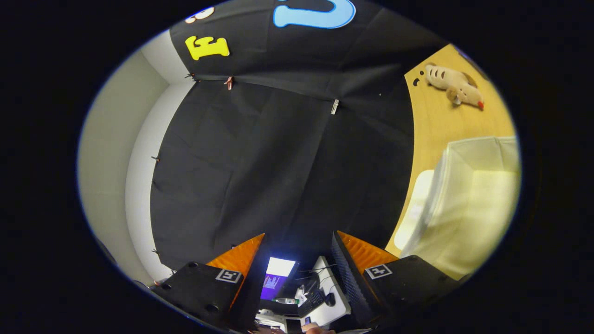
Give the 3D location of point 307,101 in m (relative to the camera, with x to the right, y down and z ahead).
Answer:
(0.038, -0.478, 0.799)

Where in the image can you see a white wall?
(111,162)

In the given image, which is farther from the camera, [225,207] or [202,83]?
[202,83]

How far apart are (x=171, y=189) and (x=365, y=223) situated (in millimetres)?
1228

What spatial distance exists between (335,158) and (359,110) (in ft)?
1.14

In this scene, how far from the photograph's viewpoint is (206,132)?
79.8 cm

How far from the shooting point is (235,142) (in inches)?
31.08

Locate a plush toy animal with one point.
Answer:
(455, 86)

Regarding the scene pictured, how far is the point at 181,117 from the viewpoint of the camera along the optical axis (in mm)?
818

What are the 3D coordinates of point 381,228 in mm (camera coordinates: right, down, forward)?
(460, 365, 727)

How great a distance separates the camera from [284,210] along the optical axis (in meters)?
0.75

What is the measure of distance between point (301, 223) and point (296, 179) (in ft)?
0.88

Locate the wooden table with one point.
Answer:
(434, 120)

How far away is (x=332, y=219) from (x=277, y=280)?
0.50m

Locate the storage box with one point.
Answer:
[469,203]

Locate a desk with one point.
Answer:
(325, 306)

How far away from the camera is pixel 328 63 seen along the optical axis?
56.5cm

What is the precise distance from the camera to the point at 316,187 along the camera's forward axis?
758 mm

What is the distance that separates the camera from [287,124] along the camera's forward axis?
0.79 meters

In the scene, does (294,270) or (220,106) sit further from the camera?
(220,106)

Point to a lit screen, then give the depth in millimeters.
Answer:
[278,273], 617 millimeters

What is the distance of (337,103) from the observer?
755 millimetres

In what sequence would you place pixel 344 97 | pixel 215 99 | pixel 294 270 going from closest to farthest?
pixel 294 270 < pixel 344 97 < pixel 215 99
